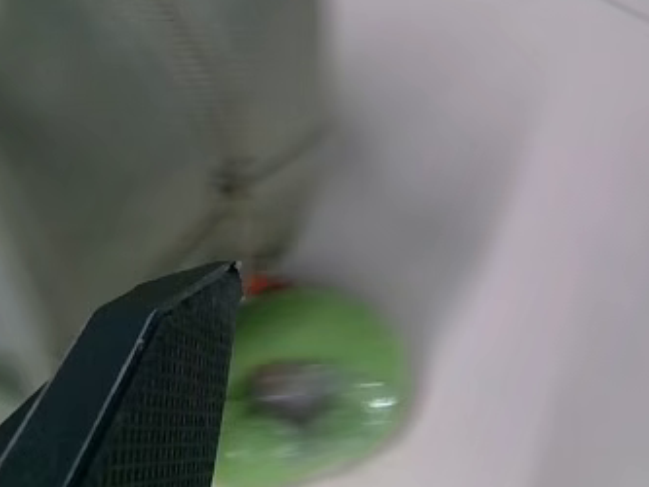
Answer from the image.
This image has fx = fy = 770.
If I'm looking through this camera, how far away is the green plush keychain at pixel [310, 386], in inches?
The range from the camera to the green plush keychain at pixel [310, 386] is 9.4 inches.
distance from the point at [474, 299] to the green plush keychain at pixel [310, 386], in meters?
The straight-line distance between the point at [474, 299] and the green plush keychain at pixel [310, 386] is 0.062 meters.
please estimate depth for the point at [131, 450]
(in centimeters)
Along the camera's viewing axis, the point at [131, 450] is 6.9 centimeters out.
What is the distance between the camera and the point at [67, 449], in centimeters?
Along the camera's viewing axis, the point at [67, 449] is 6.3 centimeters out.
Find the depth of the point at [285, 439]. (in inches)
The distance from the camera to the point at [285, 439] is 9.0 inches.
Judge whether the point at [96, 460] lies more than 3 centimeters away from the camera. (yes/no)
yes
